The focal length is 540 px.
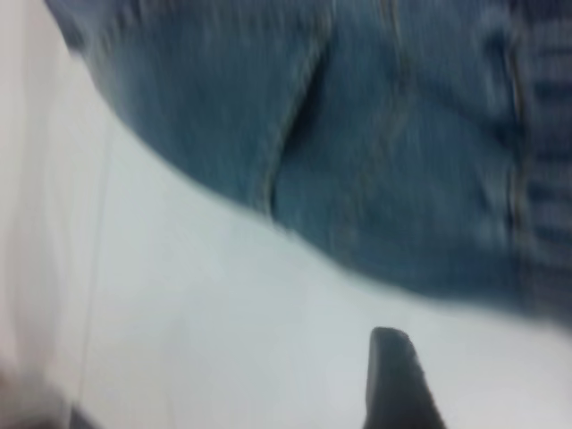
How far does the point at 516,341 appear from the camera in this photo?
238 mm

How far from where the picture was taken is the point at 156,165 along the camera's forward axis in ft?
1.343

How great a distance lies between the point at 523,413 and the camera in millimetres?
239

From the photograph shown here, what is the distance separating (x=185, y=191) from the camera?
0.390 meters

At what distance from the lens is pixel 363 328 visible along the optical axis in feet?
0.965

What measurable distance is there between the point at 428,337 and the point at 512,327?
4.2 centimetres

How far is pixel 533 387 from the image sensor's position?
23.5 centimetres

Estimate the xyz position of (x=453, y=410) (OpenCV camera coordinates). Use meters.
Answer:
(0.083, 0.092, 0.263)

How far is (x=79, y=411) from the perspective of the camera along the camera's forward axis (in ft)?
1.735

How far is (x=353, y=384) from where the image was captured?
304mm

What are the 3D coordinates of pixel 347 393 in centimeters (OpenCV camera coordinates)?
(3.7, 9.8, 30.8)

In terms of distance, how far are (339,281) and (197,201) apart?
5.11 inches

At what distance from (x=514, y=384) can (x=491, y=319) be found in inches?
1.16

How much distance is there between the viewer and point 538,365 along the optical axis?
0.232 metres

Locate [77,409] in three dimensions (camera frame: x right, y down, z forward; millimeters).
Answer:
(-198, 185, 532)
